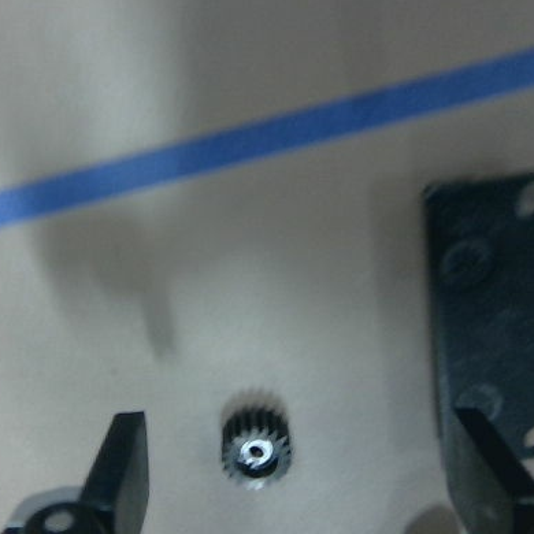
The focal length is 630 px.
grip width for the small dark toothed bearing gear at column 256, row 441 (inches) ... 0.9
